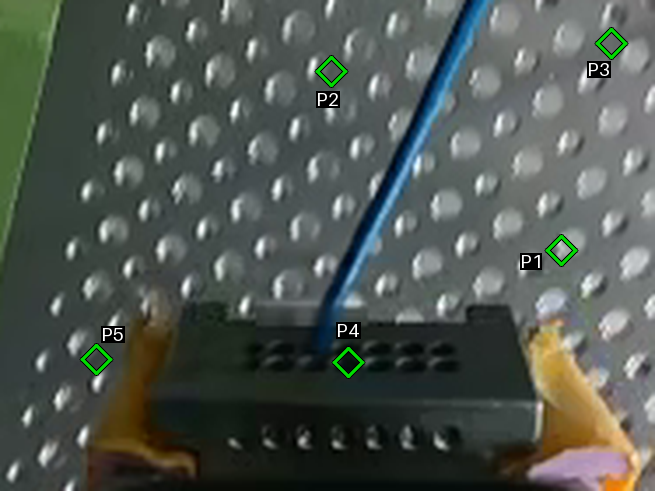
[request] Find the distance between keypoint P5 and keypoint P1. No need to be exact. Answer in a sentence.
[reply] I get 6 inches.
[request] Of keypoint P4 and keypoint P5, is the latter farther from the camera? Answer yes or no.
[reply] yes
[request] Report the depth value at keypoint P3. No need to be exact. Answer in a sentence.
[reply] Its depth is about 12 inches.
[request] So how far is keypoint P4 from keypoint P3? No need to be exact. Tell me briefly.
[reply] Straight line: 9 inches.
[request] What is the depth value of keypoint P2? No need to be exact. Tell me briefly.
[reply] About 13 inches.
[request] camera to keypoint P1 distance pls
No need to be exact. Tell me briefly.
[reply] Somewhere near 13 inches.
